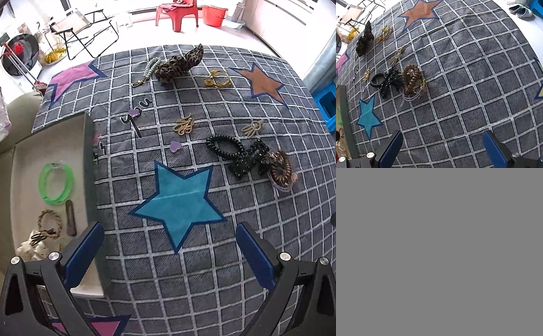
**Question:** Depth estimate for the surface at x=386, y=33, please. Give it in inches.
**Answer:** 12.1 inches

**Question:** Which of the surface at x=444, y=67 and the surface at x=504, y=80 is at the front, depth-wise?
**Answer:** the surface at x=504, y=80

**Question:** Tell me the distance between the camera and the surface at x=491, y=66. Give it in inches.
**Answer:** 7.5 inches

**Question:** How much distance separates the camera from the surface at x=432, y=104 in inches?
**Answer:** 8.2 inches

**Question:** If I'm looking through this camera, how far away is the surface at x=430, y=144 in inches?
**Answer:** 7.6 inches

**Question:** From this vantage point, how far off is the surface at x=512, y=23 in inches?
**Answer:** 7.6 inches

